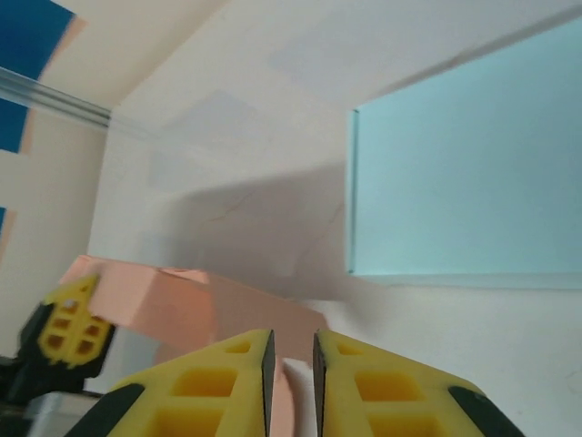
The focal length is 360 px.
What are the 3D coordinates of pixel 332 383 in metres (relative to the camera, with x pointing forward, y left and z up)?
(0.065, -0.008, -0.030)

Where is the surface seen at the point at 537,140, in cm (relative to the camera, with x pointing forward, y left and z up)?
(14.3, -10.0, 3.1)

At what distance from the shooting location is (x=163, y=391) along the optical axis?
6.2 cm

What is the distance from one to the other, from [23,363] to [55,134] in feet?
2.150

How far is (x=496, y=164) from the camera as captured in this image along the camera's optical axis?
0.152 m

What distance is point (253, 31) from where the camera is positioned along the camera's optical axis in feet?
1.311

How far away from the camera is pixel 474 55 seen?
0.696 feet

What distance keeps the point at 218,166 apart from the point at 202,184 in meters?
0.035

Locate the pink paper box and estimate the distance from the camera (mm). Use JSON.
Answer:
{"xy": [182, 300], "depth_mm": 203}

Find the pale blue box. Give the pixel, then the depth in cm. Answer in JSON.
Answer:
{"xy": [464, 174], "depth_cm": 16.1}

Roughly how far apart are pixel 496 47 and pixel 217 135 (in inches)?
11.34

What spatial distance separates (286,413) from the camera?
258 mm

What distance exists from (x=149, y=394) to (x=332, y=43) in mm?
307

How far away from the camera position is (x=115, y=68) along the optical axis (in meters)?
0.638

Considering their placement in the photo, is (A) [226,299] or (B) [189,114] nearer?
(A) [226,299]

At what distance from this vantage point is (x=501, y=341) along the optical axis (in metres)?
0.175

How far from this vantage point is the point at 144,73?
640 millimetres

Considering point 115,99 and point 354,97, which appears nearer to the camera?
point 354,97

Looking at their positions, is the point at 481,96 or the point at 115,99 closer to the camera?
the point at 481,96
